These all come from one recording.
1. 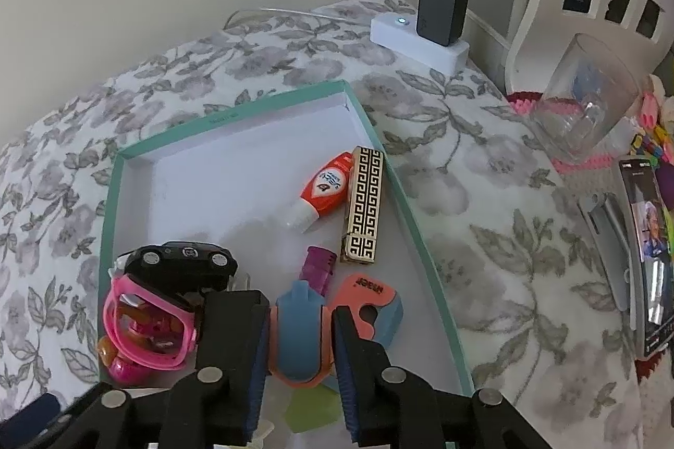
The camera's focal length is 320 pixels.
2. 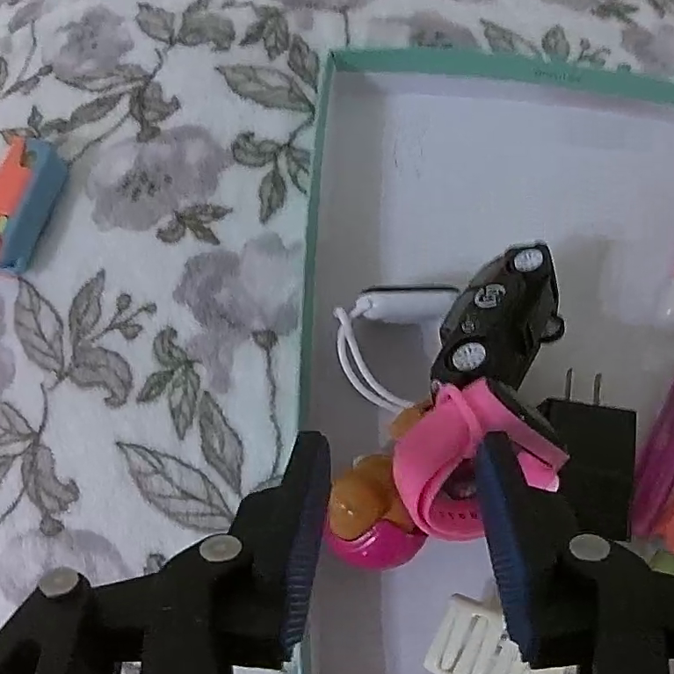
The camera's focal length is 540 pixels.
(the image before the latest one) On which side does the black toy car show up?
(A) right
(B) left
B
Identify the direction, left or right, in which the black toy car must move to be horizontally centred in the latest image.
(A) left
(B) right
A
